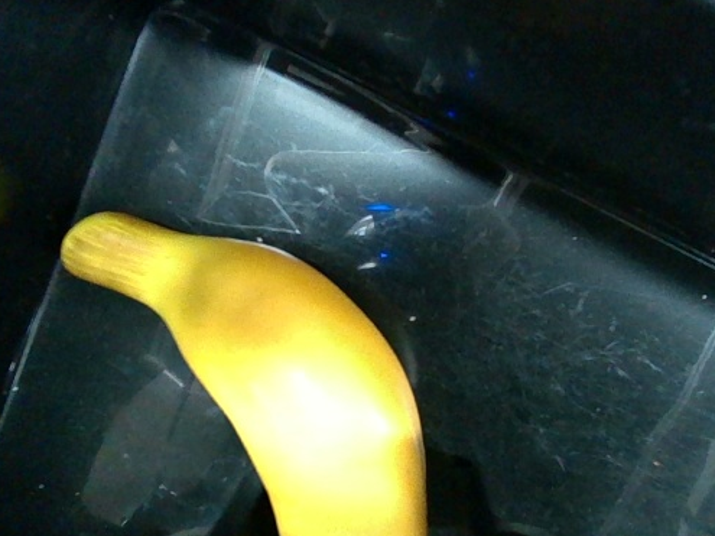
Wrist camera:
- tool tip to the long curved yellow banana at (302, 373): 0.067 m
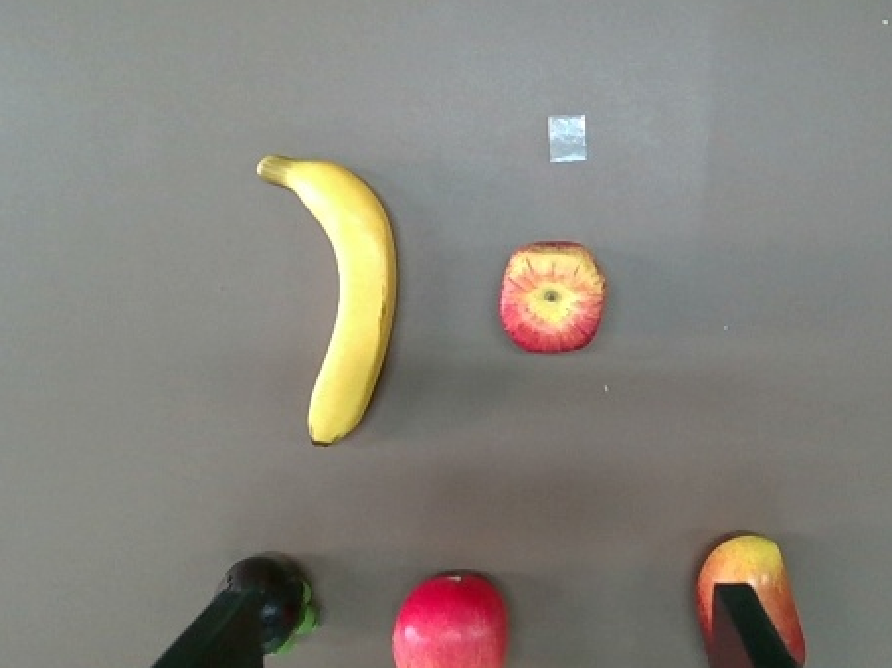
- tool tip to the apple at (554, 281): 0.297 m
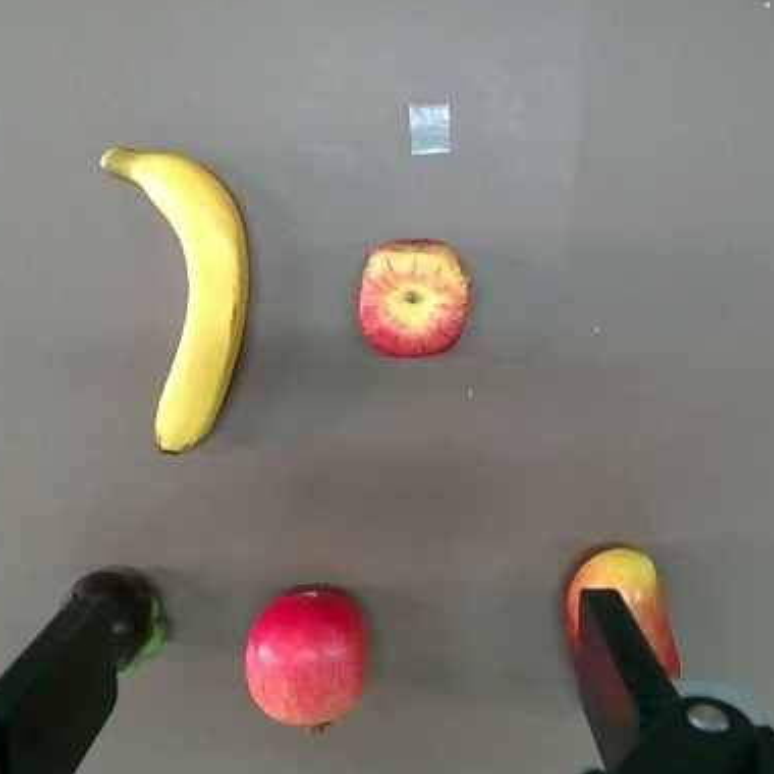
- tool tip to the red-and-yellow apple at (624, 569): 0.360 m
